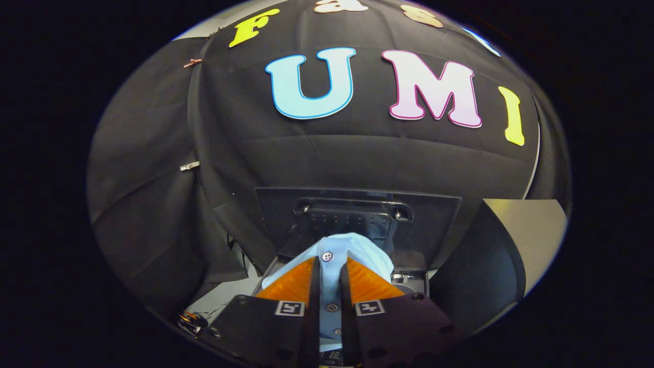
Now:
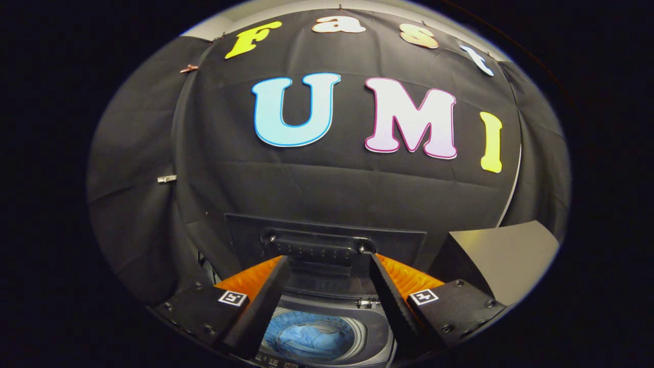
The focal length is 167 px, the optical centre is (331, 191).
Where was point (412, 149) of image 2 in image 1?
[437, 117]
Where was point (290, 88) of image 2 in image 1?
[305, 64]
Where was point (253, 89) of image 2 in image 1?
[267, 68]
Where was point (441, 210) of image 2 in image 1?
[469, 180]
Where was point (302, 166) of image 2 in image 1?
[328, 137]
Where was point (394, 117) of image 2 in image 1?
[416, 86]
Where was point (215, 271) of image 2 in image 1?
[245, 252]
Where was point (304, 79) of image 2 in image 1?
[319, 55]
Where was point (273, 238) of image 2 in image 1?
[306, 208]
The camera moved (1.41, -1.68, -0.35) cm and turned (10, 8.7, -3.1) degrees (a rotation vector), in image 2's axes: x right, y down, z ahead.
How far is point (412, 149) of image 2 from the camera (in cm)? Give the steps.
Same point in image 1: (437, 117)
Lens distortion: too large to triangulate
Depth by eye ~ 50.5 cm
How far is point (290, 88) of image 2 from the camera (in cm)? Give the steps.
Same point in image 1: (305, 64)
Lens distortion: too large to triangulate
Depth by eye ~ 46.9 cm
